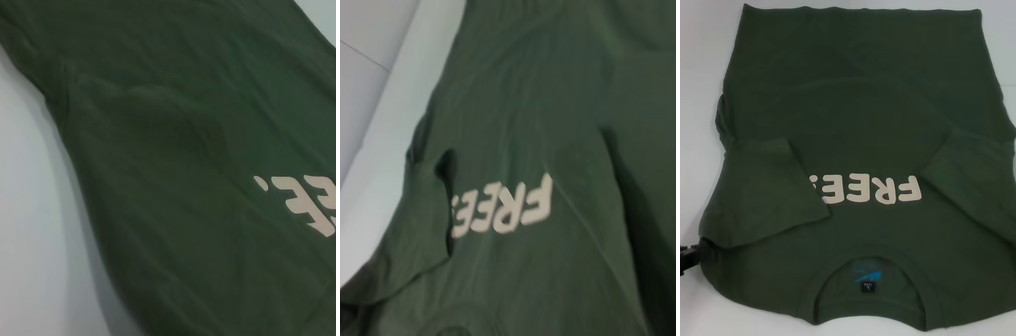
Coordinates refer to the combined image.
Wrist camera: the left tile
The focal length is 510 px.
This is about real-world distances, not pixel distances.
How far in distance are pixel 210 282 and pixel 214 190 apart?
0.074 metres

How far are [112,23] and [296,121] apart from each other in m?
0.183

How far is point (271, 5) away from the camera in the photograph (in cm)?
67.1

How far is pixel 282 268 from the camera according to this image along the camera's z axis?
30.0 centimetres

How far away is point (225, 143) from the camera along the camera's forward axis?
36.4 cm

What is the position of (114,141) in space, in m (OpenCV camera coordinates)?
(-0.031, -0.015, 0.296)

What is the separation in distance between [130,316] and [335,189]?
0.240 m

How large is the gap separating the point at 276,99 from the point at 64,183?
10.47 inches

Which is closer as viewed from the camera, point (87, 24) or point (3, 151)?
point (3, 151)

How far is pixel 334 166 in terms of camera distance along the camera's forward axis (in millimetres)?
436

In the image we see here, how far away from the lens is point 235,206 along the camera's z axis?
0.318 m

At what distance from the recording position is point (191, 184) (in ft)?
1.017

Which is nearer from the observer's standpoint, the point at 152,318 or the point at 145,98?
the point at 152,318

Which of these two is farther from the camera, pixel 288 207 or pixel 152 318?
pixel 288 207

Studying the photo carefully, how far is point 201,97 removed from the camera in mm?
395

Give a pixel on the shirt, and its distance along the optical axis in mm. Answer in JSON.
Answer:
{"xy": [197, 131], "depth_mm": 353}

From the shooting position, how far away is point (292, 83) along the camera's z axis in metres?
0.515

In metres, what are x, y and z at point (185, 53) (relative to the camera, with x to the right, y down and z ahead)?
(0.015, -0.097, 0.434)
